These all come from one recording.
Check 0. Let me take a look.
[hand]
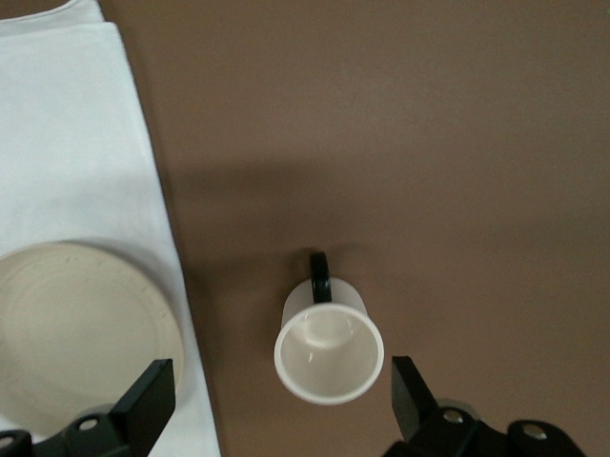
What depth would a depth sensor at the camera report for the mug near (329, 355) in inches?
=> Roughly 15.4 in
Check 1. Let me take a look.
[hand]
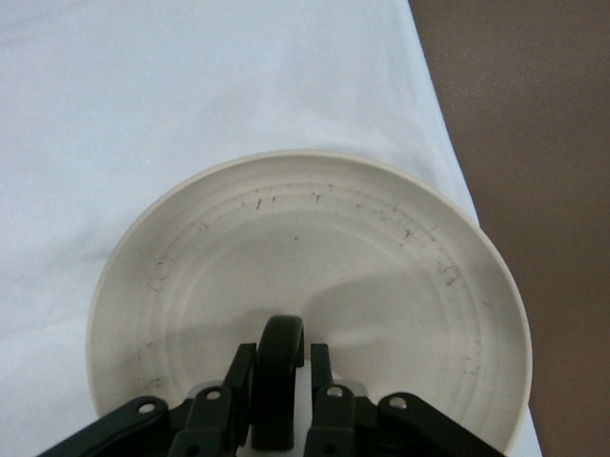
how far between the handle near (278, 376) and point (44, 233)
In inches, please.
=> Roughly 6.5 in
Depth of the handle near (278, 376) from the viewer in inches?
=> Roughly 5.5 in
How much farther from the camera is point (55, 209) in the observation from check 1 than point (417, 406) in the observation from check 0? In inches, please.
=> 3.7 in
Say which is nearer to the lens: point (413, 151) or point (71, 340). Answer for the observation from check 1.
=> Point (413, 151)
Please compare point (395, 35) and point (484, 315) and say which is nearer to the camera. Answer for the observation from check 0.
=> Point (395, 35)
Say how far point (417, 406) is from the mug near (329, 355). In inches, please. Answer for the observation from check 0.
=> Roughly 11.4 in
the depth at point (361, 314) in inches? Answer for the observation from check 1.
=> Roughly 7.7 in
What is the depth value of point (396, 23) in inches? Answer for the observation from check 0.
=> Roughly 13.1 in
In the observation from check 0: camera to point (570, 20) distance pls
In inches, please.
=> Roughly 13.1 in
